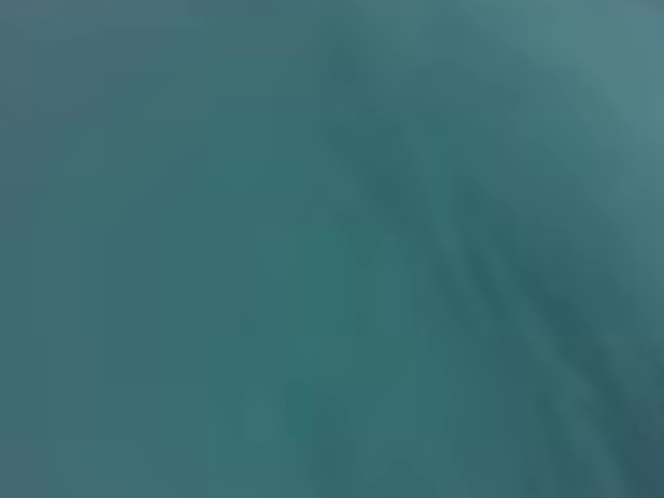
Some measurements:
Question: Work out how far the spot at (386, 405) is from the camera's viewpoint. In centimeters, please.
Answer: 31.7cm

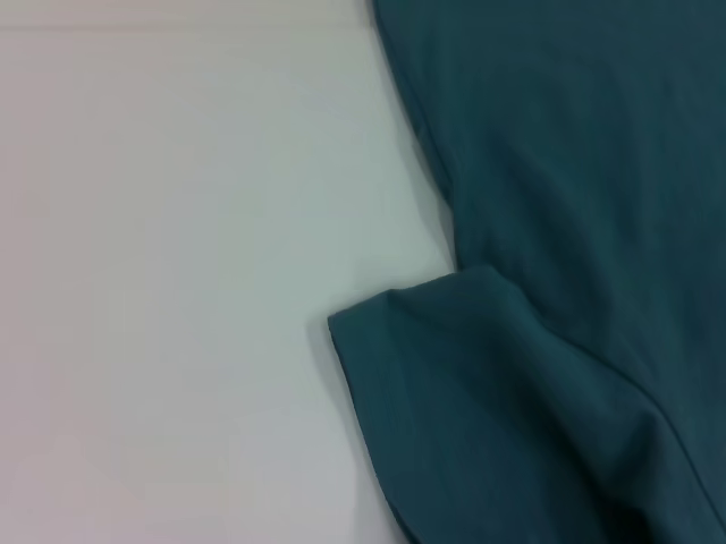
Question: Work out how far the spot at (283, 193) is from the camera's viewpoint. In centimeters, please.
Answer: 24.5cm

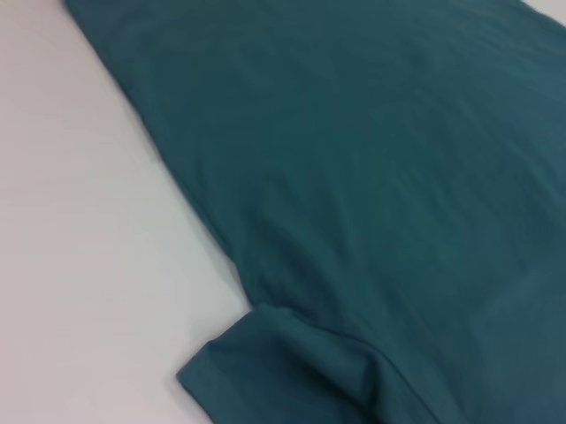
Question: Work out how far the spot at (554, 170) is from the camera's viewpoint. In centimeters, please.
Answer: 42.5cm

